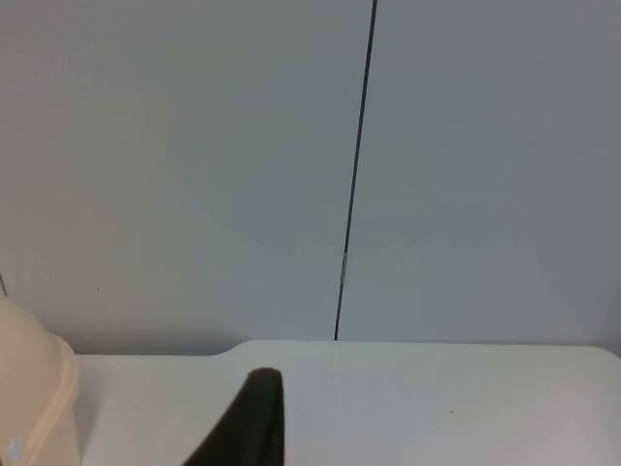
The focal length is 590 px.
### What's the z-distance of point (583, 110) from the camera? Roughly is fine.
58 centimetres

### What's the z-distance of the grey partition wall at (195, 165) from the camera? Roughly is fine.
60 centimetres

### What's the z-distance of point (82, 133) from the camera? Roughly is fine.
57 centimetres

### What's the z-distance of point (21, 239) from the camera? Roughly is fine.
65 centimetres

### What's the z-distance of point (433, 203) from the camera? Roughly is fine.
64 centimetres

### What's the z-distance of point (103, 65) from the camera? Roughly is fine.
53 centimetres

